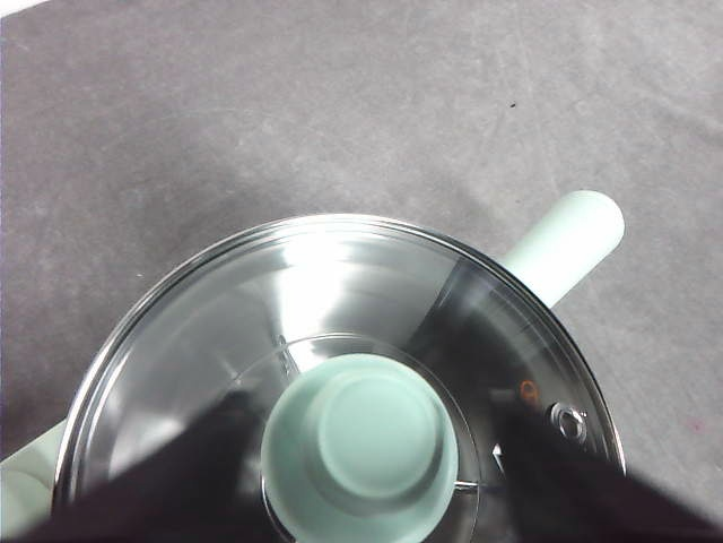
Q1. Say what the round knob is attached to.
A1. The glass lid

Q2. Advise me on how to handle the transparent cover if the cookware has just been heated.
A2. Lift it by the knob with a cloth or mitt, tilting it so the steam escapes away from you.

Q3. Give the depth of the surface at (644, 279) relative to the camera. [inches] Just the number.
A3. 13.9

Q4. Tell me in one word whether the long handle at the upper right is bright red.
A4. No

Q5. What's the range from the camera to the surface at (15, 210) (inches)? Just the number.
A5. 12.5

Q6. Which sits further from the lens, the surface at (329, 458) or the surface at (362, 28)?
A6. surface at (362, 28)

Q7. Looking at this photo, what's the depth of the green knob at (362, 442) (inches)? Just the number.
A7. 4.2

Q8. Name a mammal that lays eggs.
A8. The platypus is a mammal that lays eggs.

